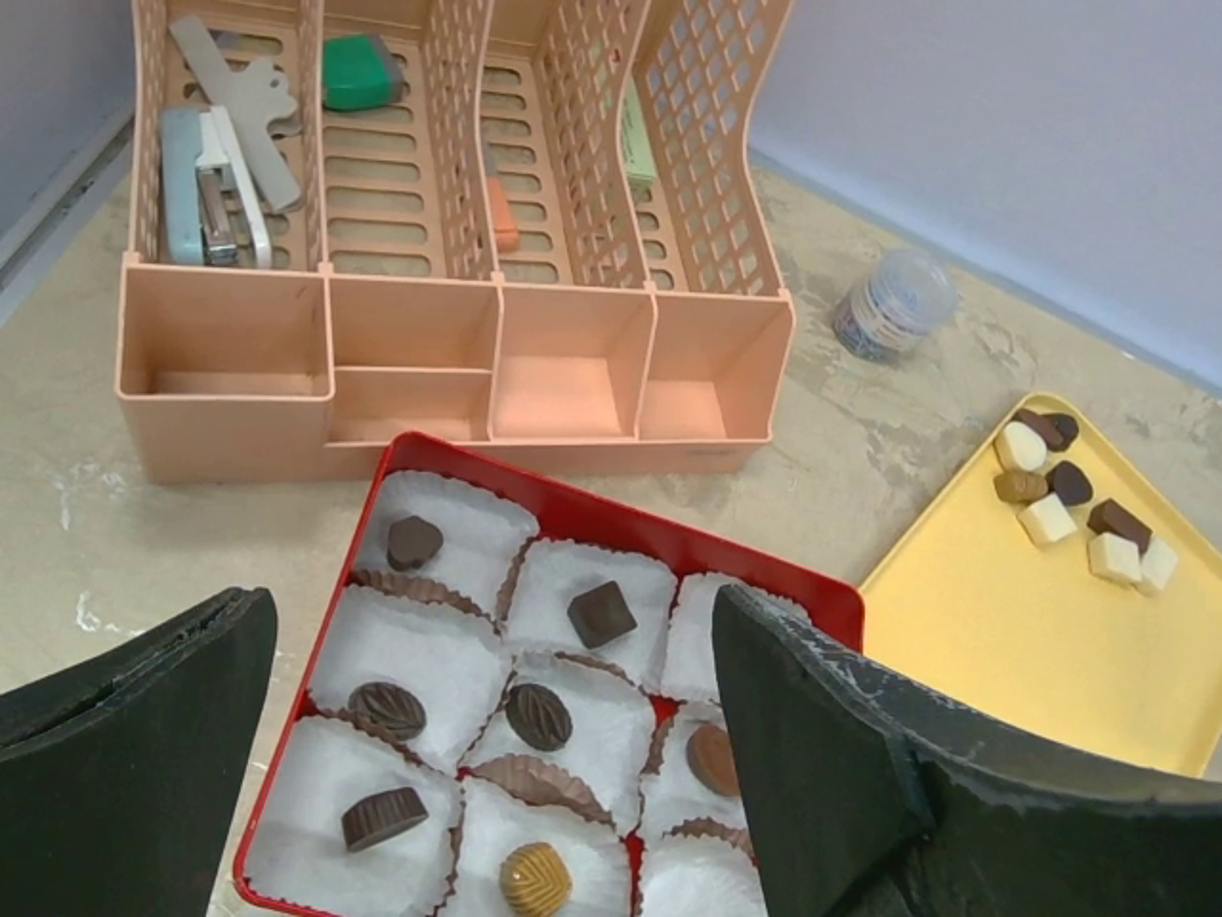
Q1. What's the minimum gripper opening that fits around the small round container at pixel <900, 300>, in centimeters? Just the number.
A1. 5.3

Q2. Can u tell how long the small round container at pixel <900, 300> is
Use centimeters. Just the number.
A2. 7.8

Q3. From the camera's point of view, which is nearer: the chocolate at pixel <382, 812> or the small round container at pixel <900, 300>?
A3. chocolate

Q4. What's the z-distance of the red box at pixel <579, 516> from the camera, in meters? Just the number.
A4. 0.406

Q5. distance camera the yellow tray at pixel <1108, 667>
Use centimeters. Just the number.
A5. 50.9

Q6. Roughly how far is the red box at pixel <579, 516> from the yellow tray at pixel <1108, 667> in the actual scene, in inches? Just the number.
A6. 14.5

